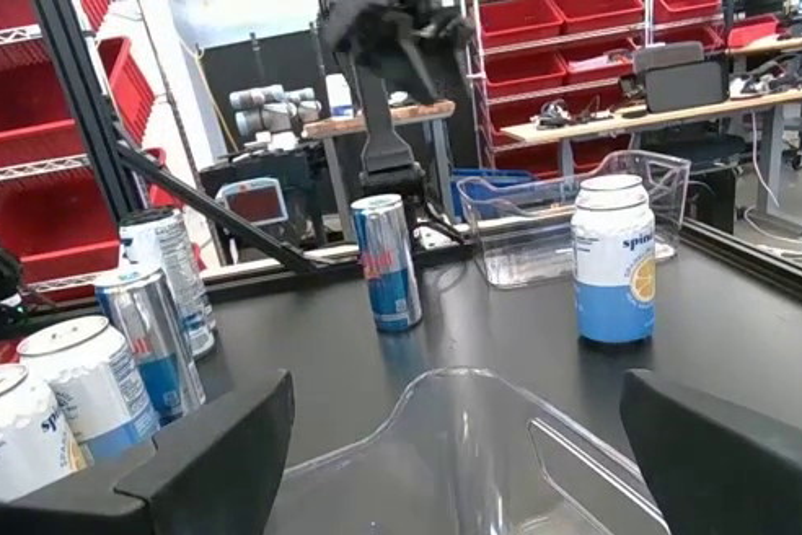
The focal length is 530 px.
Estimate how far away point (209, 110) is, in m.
3.133
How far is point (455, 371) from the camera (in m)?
0.468
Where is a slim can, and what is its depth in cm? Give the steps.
Pixel: (383, 237)
Opposite edges: (363, 267), (411, 259)
Apparent size = sqrt((411 - 363)^2 + (267 - 259)^2) = 49 px
True size ≈ 5.1 cm
Distance from the camera = focal length * true size / apparent size = 530 * 5.1 / 49 = 55.2 cm
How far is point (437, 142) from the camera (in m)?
2.884
